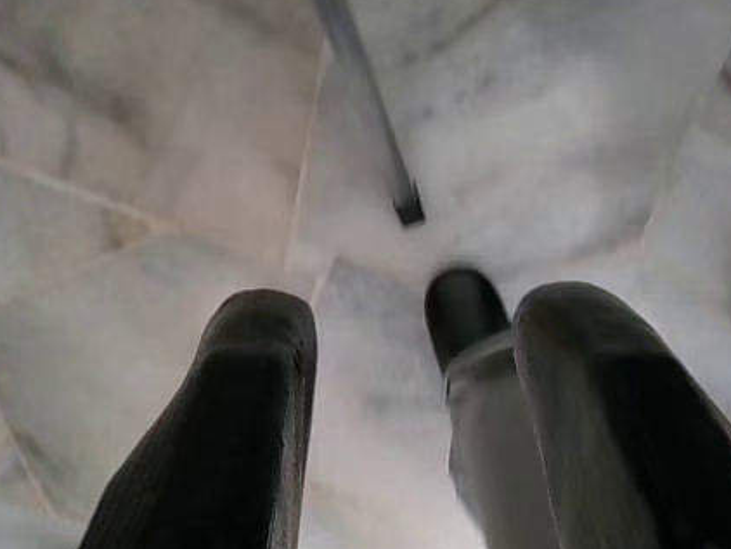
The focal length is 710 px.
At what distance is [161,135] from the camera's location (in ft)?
2.081

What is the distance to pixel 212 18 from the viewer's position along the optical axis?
617 millimetres

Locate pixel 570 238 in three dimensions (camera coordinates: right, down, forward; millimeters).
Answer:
(180, -32, 614)

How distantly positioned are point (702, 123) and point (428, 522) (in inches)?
17.01

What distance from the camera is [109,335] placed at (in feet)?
2.177

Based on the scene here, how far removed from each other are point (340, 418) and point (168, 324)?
18.2cm

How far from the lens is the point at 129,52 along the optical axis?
0.628 m

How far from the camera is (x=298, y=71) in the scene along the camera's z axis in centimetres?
61.6

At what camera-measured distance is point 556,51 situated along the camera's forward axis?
1.954 feet

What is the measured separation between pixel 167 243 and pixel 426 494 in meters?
0.336

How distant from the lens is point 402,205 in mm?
603

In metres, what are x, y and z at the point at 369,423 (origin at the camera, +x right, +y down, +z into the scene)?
(0.004, 0.138, 0.650)

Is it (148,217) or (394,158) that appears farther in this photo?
(148,217)

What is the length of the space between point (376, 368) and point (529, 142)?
242 mm

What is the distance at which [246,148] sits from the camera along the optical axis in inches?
24.73

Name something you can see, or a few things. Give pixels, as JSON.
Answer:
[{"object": "rack leg", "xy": [342, 37]}]
